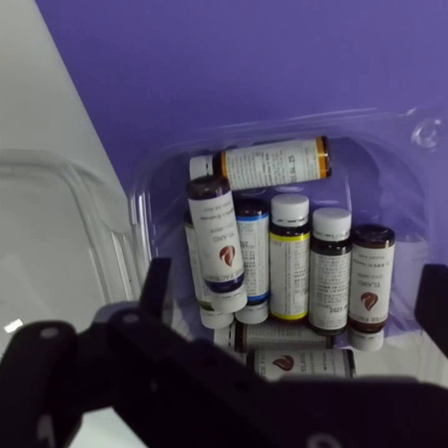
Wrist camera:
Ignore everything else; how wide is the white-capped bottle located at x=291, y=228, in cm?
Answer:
2.2
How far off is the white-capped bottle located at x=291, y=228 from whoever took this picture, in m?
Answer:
0.260
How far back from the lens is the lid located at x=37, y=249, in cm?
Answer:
32.0
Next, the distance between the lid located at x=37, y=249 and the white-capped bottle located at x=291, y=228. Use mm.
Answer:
179
